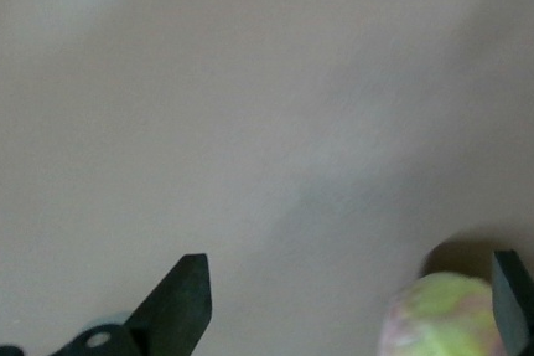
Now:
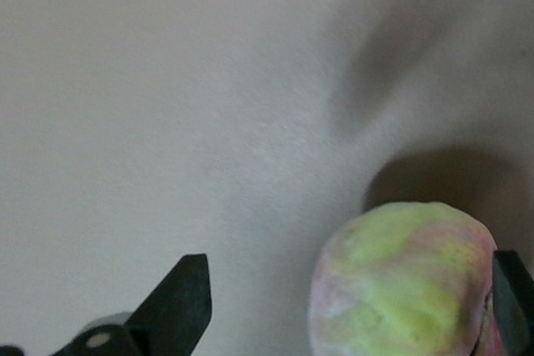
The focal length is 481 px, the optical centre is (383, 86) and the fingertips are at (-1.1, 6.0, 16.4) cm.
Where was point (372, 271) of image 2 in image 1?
[432, 320]
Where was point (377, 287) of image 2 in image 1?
[434, 331]
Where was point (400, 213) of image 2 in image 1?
[453, 283]
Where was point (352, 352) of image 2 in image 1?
out of view
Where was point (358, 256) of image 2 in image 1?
[423, 308]
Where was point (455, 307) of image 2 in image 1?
[483, 352]
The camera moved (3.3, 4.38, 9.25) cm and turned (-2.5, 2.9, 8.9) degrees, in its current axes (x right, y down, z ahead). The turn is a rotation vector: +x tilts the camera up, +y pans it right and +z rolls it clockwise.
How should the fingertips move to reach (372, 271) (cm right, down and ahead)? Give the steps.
Same point in image 1: (432, 320)
Lens distortion: small
Corrected for the turn = (432, 320) rotated by (2.5, -2.9, -8.9) degrees = (440, 285)
Parallax in x = 440 - 372 = 68 px
Pixels from centre = 440 - 383 = 57 px
Depth = (focal length × move right - pixels from centre × move ahead) / parallax = (481 × 3.3 - 57 × 9.25) / 68 = (1587.3 - 527.25) / 68 = 1060.05 / 68 = 15.6 cm
Right of the camera = (x - centre x) × depth / focal length = (372 - 383) × 15.6 / 481 = -0.4 cm
Down from the camera = (y - centre y) × depth / focal length = (271 - 86) × 15.6 / 481 = 6.0 cm
From the fingertips = (right, down, depth) - fingertips = (-0.4, 6.0, 15.6) - (-1.1, 6.0, 16.4) = (0.7, 0.0, -0.8) cm
Between the fingers? yes
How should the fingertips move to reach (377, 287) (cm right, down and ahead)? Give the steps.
Same point in image 1: (434, 331)
Lens distortion: small
Corrected for the turn = (434, 331) rotated by (2.5, -2.9, -8.9) degrees = (443, 295)
Parallax in x = 443 - 377 = 66 px
Pixels from centre = 443 - 383 = 60 px
Depth = (focal length × move right - pixels from centre × move ahead) / parallax = (481 × 3.3 - 60 × 9.25) / 66 = (1587.3 - 555) / 66 = 1032.3 / 66 = 15.6 cm
Right of the camera = (x - centre x) × depth / focal length = (377 - 383) × 15.6 / 481 = -0.2 cm
Down from the camera = (y - centre y) × depth / focal length = (287 - 86) × 15.6 / 481 = 6.5 cm
From the fingertips = (right, down, depth) - fingertips = (-0.2, 6.5, 15.6) - (-1.1, 6.0, 16.4) = (0.9, 0.5, -0.8) cm
Between the fingers? yes
